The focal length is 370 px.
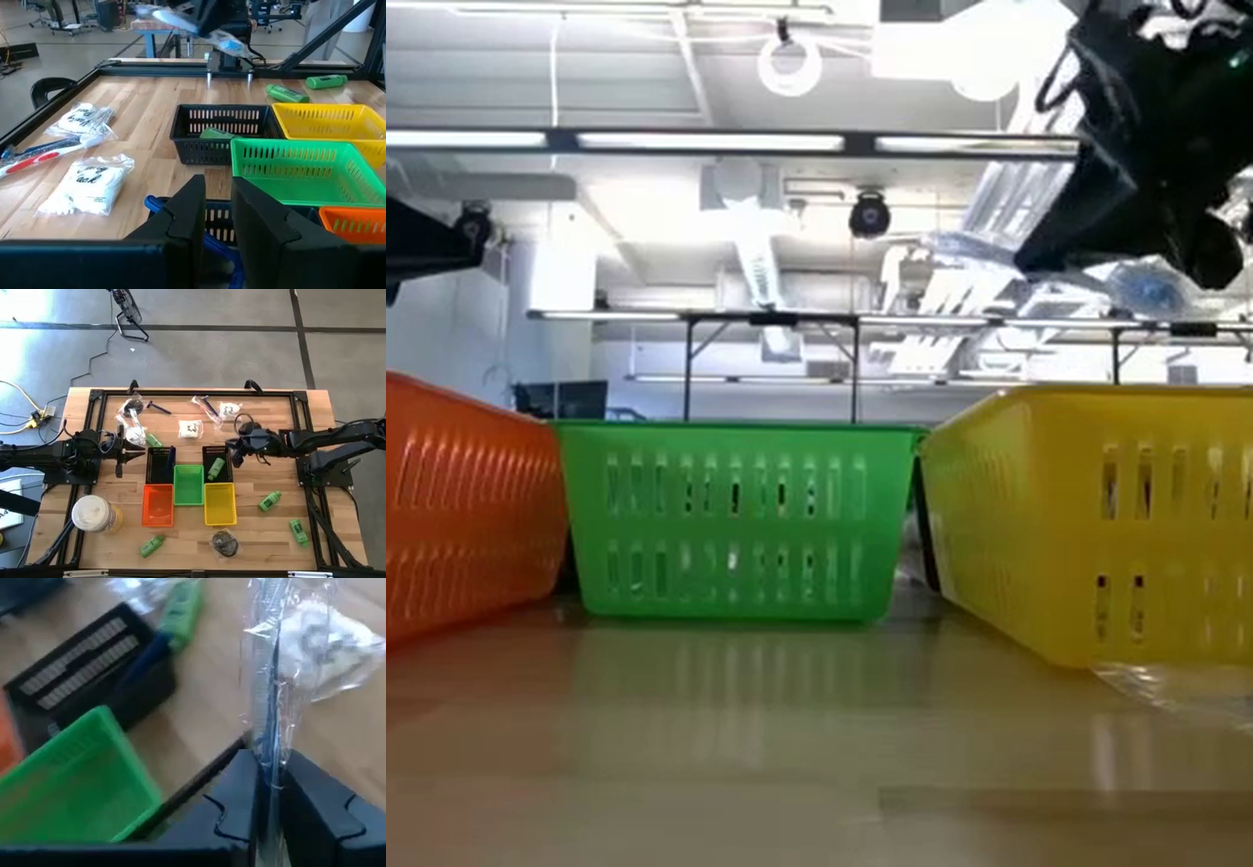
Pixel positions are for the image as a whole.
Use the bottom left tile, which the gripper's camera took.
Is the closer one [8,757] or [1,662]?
[8,757]

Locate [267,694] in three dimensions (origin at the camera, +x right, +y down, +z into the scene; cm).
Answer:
(2.1, -0.8, 10.3)

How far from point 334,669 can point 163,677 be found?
0.149 metres

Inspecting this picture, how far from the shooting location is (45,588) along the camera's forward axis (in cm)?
54.1

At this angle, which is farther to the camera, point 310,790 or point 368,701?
point 368,701

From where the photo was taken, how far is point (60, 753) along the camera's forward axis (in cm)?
31.6

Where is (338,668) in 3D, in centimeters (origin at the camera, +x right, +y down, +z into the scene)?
(12.0, -4.5, 28.7)

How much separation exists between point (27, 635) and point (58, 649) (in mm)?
168

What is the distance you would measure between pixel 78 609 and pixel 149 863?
1.701 feet

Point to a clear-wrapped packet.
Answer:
(292, 620)

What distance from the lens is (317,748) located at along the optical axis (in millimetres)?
278

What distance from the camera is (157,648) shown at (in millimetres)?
318

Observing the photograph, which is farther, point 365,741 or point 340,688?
point 340,688

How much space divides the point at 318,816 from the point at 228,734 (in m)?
0.251

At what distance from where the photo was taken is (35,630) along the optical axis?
0.513 metres

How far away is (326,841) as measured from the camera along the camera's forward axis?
0.204 feet

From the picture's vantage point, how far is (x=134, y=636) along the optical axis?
40.0 cm

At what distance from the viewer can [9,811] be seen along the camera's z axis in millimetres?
326
